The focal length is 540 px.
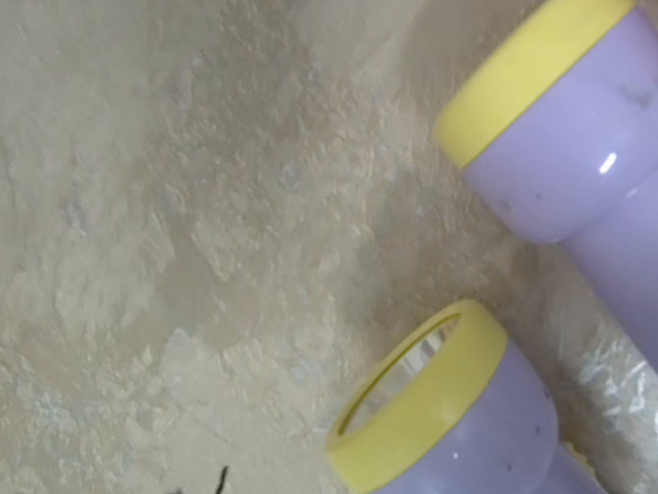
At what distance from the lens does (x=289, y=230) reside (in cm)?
15.4

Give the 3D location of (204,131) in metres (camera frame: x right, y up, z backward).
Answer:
(-0.031, 0.029, -0.158)

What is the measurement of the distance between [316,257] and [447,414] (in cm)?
6.1

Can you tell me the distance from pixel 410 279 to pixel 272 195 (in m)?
0.04

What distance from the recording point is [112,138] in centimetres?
16.8

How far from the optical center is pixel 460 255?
0.453 ft

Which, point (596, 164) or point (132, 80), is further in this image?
point (132, 80)

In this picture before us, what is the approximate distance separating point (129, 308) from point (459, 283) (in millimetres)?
95

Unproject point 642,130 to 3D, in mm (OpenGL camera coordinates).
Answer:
(56, 19, -87)

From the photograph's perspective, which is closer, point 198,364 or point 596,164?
point 596,164

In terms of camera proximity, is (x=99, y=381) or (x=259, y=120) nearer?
(x=259, y=120)

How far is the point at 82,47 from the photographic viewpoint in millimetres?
167

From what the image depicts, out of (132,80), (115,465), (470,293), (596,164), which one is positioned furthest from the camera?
(115,465)

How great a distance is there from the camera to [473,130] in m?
0.09

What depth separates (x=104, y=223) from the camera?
17.3 cm

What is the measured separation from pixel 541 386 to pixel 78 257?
0.13 metres

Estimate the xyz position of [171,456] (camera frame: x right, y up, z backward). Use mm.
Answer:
(-43, -57, -178)

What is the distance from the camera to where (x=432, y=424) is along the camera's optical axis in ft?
0.34

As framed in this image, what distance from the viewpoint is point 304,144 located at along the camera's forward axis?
14.9 cm

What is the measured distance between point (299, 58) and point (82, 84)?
0.205ft

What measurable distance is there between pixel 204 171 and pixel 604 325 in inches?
4.45

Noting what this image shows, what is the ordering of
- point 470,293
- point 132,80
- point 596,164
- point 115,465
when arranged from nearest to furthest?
point 596,164
point 470,293
point 132,80
point 115,465

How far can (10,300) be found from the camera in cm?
18.8
